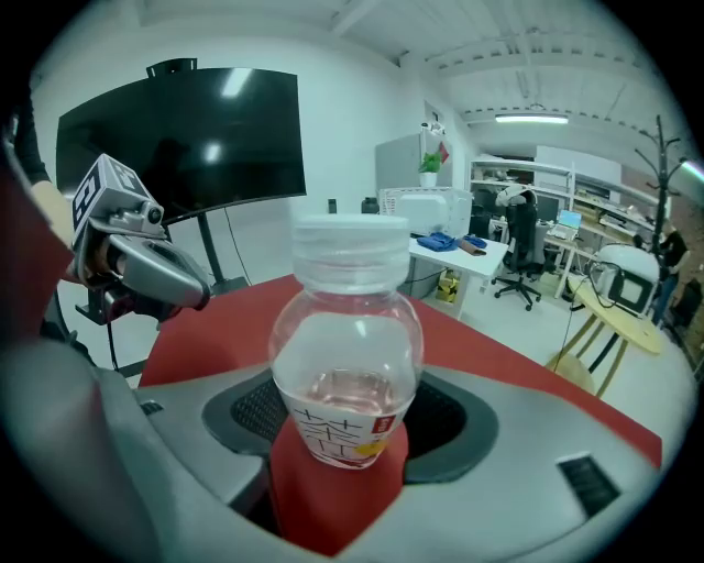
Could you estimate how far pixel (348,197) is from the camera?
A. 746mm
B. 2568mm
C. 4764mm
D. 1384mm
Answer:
D
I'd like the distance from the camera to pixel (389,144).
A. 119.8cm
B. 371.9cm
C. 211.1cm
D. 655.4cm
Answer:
A
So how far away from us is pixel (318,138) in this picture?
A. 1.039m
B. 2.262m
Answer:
A
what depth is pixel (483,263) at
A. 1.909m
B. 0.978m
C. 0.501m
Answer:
C
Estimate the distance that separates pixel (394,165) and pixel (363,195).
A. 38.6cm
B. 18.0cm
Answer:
A
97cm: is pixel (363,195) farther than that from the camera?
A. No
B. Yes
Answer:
B
